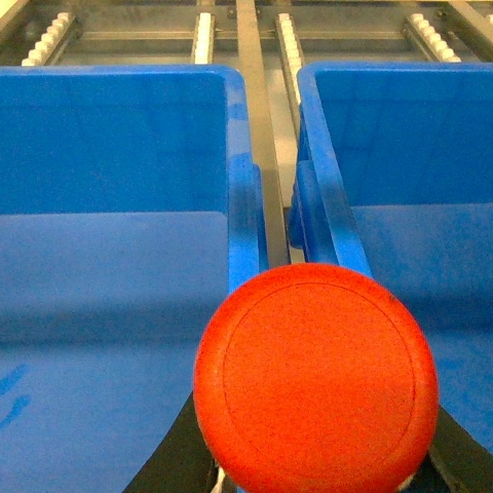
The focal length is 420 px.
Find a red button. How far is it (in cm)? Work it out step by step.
Pixel: (315, 379)
Edges: (194, 377), (437, 377)
Span in pixels = 437 − 194 = 243 px
Physical span ≈ 3.7 cm
Distance = focal length × physical span / span in pixels = 420 × 3.7 / 243 = 6.4 cm
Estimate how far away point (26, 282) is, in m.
0.386
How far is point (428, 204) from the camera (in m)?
0.462
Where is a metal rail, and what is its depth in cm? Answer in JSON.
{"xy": [262, 154], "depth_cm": 48.9}
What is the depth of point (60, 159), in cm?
38.2
